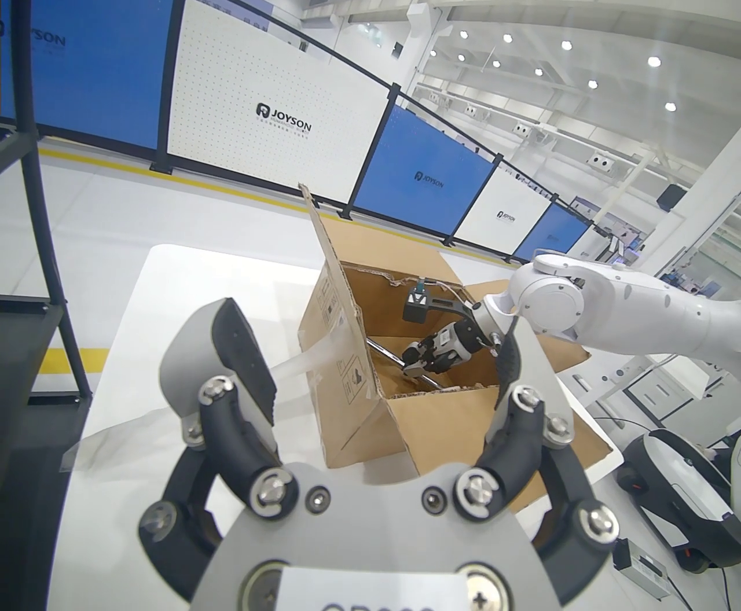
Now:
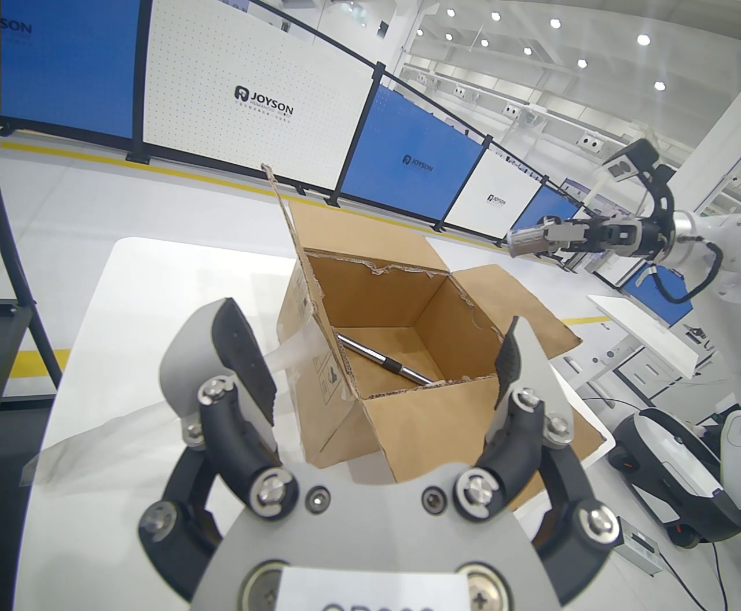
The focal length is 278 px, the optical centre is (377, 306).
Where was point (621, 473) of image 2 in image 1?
[630, 495]
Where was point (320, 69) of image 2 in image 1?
[338, 89]
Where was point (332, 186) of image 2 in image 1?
[345, 200]
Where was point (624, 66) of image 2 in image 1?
[635, 88]
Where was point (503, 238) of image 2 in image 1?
[513, 254]
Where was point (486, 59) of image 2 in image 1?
[497, 80]
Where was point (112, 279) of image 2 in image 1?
[147, 282]
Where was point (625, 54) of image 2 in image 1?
[636, 76]
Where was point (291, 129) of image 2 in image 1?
[308, 145]
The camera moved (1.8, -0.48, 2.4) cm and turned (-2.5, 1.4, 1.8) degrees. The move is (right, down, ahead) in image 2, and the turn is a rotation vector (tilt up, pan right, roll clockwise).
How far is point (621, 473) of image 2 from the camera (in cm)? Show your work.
Match in image 1: (630, 495)
Lens distortion: too large to triangulate
Estimated depth ≈ 147.6 cm
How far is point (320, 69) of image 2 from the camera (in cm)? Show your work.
Match in image 1: (338, 89)
Lens distortion: too large to triangulate
Estimated depth ≈ 185.7 cm
